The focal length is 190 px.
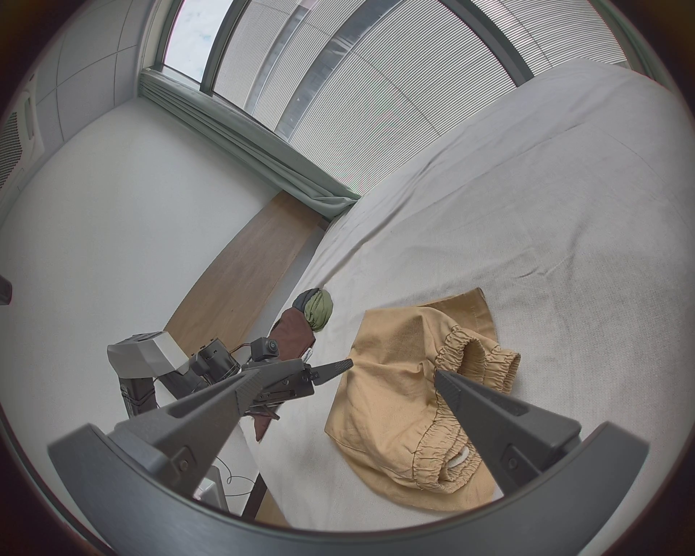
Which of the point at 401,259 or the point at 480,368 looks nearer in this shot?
the point at 480,368

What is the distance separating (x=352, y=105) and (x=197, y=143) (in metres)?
1.247

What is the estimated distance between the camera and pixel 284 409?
0.412 m

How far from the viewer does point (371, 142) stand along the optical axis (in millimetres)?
996

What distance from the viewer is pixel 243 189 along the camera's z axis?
3.883 feet

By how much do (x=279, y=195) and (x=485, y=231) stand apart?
1.400m

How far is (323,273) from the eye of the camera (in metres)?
0.808

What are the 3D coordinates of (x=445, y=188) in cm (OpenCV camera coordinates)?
(26.6, -24.3, 44.0)

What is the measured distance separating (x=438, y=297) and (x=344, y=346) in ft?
0.749

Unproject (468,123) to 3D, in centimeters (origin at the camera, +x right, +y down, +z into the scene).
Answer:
(53.7, -68.2, 58.4)

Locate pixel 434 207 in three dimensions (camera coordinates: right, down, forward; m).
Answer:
(0.222, -0.180, 0.429)

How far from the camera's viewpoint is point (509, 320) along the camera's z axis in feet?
0.547

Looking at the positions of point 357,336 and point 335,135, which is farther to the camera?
point 335,135

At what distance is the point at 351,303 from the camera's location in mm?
478

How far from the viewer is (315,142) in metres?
1.071

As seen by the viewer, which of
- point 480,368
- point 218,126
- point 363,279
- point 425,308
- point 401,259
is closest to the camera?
point 480,368

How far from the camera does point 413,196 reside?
0.572 m

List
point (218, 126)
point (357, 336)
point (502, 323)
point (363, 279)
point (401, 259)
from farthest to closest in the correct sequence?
point (218, 126) > point (363, 279) > point (401, 259) > point (357, 336) > point (502, 323)

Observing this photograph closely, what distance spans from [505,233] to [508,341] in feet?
0.543

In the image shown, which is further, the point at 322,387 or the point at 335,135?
the point at 335,135

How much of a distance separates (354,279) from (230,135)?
142.6 centimetres

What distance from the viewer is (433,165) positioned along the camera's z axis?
59.7cm

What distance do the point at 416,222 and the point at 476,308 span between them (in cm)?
31.9
